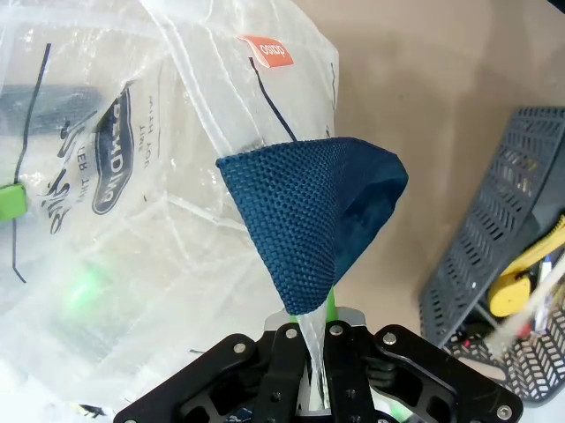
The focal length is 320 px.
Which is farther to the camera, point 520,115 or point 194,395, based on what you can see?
point 520,115

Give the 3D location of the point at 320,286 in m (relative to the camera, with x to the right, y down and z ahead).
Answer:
(0.011, 0.020, 0.092)

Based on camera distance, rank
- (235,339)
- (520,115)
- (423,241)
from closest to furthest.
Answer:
(235,339) < (520,115) < (423,241)

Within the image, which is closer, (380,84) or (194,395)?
(194,395)

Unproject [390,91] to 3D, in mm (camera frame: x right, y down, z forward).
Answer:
(115, -137, 313)

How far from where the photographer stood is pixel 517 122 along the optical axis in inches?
10.36

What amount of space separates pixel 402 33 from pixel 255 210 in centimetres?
31.4

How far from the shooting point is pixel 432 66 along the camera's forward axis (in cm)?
29.2

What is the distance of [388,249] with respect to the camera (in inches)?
14.78

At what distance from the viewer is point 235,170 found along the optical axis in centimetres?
7.9

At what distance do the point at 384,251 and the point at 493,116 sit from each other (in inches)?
8.24

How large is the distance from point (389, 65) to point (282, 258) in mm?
301

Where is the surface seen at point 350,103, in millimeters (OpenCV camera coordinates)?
(73, -125, 328)

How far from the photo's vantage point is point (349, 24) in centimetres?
29.6

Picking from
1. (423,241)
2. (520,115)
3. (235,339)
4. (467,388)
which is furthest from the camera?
(423,241)

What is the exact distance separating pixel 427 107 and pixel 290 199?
29.6 centimetres

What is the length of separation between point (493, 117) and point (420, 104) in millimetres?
88

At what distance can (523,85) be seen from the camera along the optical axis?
0.880 feet

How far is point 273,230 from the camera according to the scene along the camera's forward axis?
0.084 m

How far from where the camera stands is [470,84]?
0.287m

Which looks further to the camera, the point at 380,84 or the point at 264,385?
the point at 380,84

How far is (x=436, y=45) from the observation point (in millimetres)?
282

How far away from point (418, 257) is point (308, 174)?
0.330 meters
